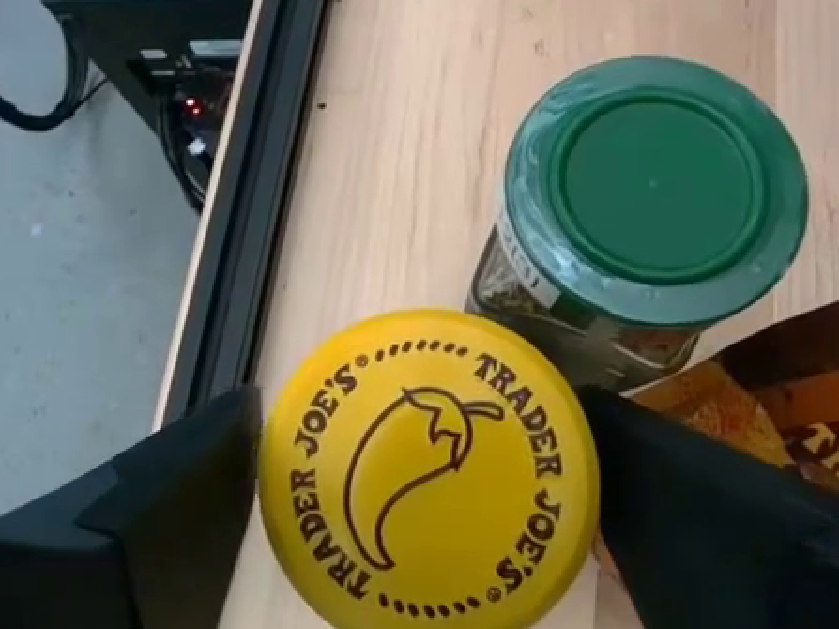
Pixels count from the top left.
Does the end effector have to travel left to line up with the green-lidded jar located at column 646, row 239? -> no
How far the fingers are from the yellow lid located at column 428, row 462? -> 2.8 centimeters
